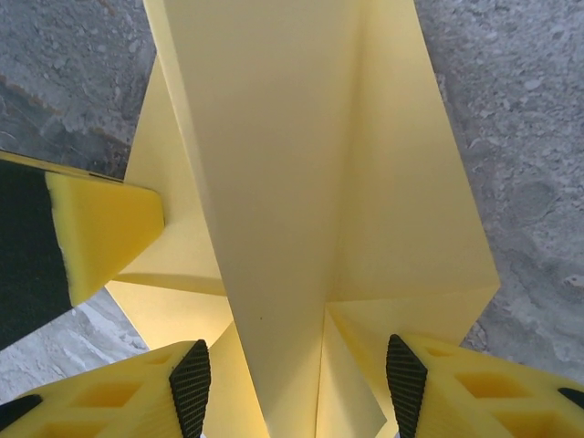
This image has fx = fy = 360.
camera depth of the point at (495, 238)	0.104 metres
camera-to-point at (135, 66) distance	0.137 metres
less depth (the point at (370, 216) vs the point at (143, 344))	the point at (370, 216)
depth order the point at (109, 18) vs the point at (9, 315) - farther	the point at (109, 18)
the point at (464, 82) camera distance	0.104 metres
